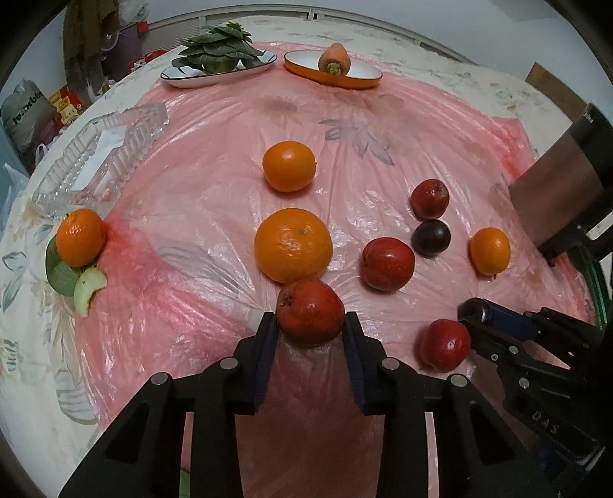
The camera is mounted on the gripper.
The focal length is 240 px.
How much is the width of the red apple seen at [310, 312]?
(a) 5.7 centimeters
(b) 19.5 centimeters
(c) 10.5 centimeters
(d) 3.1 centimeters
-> (d) 3.1 centimeters
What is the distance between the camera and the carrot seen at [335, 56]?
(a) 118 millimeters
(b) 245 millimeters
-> (b) 245 millimeters
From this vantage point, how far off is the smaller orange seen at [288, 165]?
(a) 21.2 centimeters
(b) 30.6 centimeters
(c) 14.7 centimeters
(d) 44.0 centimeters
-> (c) 14.7 centimeters
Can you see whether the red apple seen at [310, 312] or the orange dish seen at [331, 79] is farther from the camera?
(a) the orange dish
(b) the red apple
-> (a) the orange dish
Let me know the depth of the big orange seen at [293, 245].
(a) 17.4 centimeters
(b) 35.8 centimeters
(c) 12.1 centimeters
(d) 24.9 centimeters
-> (c) 12.1 centimeters
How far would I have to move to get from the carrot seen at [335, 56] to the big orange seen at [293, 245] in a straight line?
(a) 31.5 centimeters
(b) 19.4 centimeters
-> (a) 31.5 centimeters
